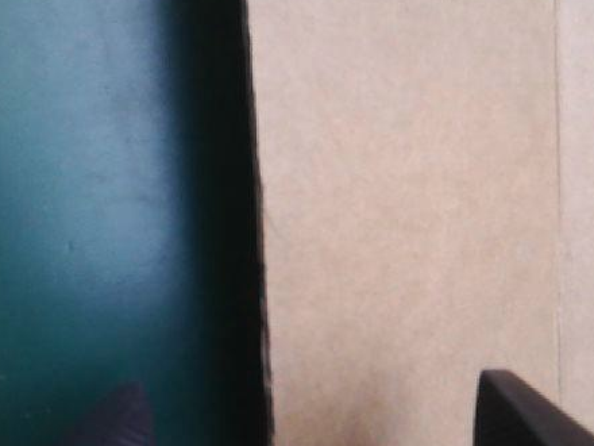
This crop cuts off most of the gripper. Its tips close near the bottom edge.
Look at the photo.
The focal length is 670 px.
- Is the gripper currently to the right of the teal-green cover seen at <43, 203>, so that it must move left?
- yes
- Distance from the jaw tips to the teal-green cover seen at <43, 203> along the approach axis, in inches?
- 1.2 inches
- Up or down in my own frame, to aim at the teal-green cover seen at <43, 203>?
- up
